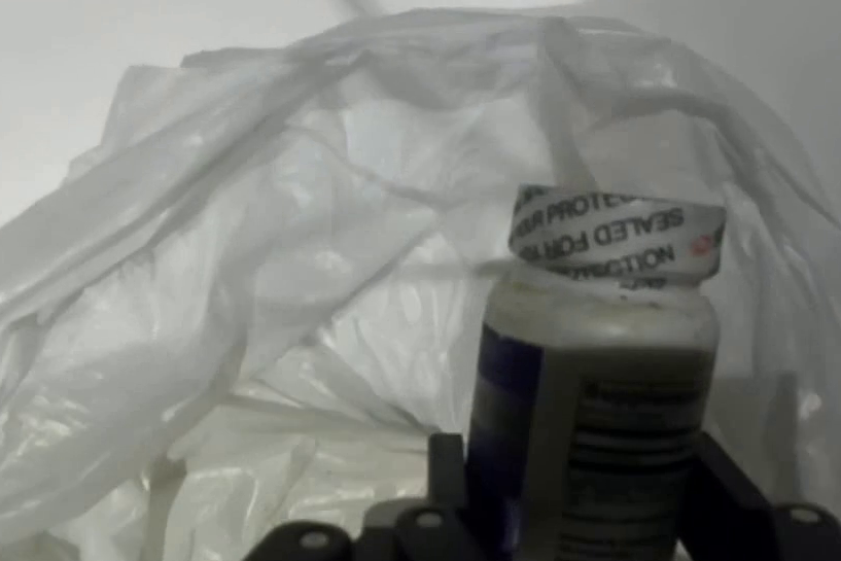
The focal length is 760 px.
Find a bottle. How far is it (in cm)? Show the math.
Location: (601, 322)
Endpoints: (475, 395), (699, 426)
Size in pixels = √((699 − 475)² + (426 − 395)²) = 226 px
Real size ≈ 4.1 cm
Distance from the camera = focal length × real size ÷ size in pixels = 760 × 4.1 ÷ 226 = 13.8 cm
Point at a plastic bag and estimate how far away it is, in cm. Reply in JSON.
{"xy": [167, 377], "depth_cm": 20.2}
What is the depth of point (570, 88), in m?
0.175
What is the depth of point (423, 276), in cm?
21.9
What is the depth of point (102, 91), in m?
0.214
